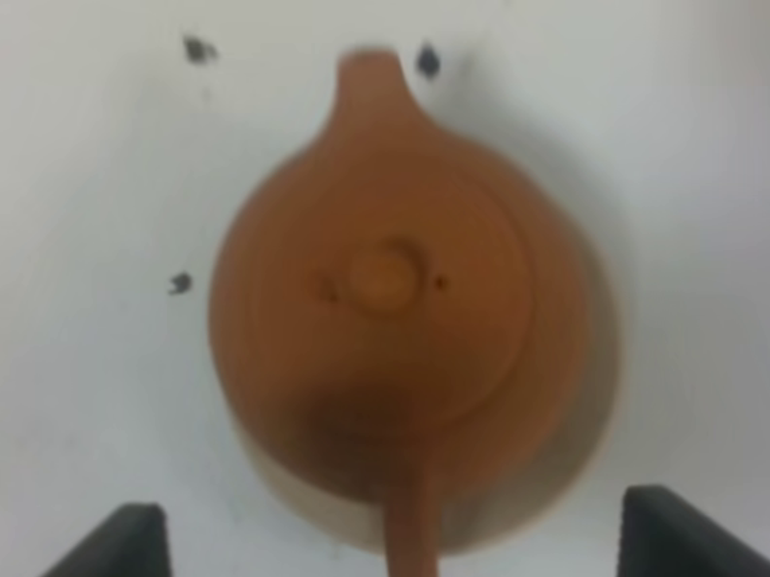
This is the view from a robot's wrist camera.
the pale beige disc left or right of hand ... Right.
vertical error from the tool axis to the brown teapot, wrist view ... Up 1.8 cm.
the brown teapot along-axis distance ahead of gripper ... 5.3 cm.
